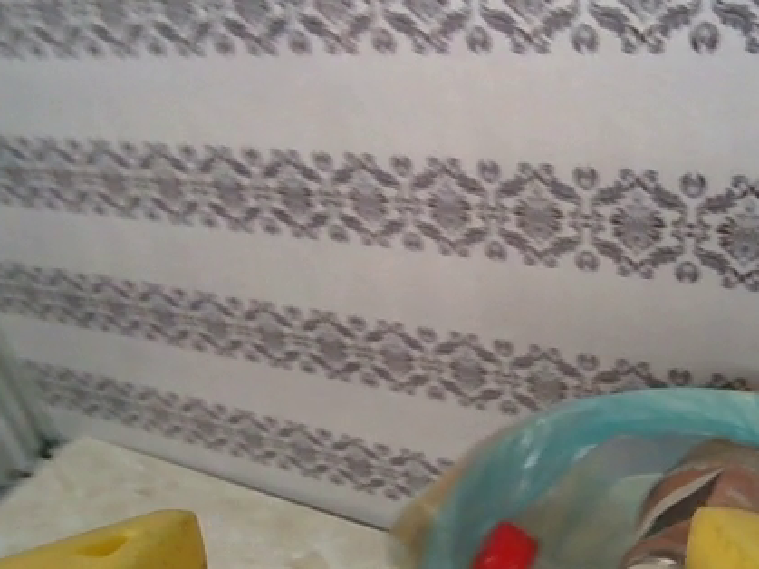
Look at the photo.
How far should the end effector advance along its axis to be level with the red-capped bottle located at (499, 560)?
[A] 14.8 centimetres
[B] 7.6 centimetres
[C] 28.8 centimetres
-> A
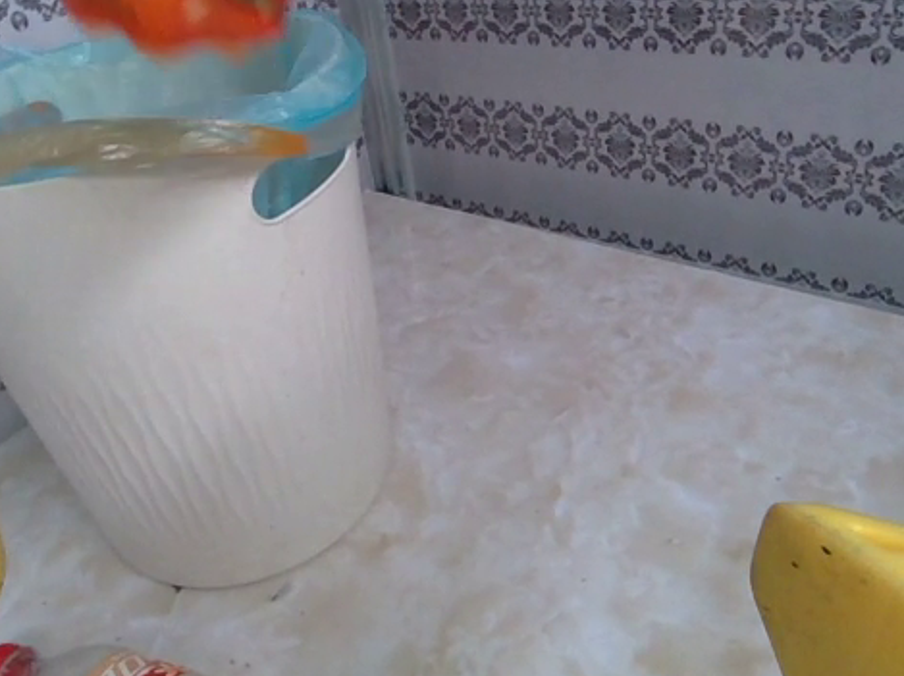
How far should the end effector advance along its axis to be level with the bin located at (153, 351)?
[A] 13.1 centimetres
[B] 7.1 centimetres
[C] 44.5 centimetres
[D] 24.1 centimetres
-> D
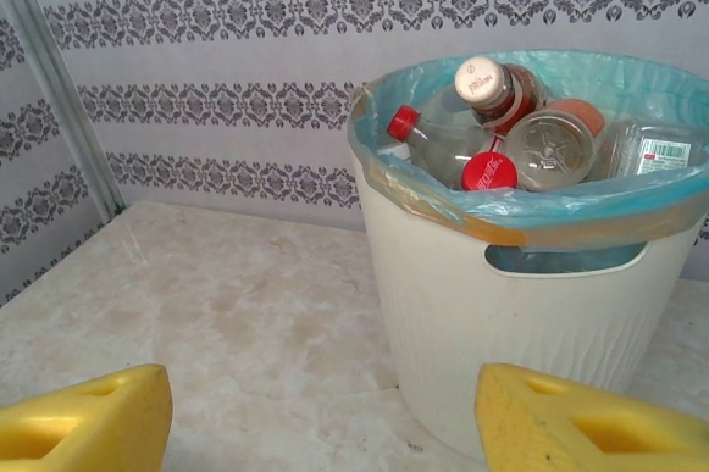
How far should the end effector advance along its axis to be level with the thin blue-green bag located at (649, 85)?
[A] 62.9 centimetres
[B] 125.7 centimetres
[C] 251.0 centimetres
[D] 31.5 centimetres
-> D
